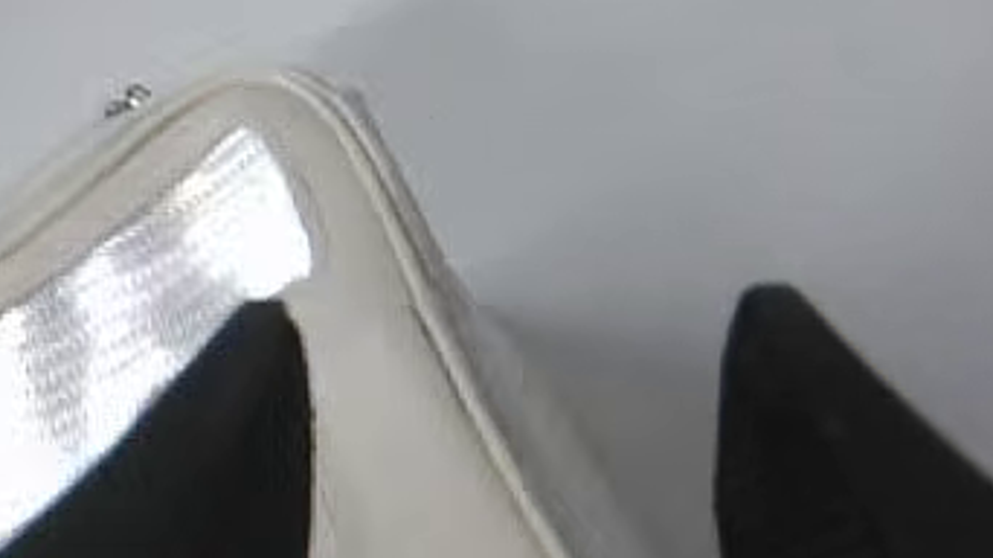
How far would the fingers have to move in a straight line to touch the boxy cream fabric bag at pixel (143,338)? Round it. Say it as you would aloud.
Twenty-one centimetres

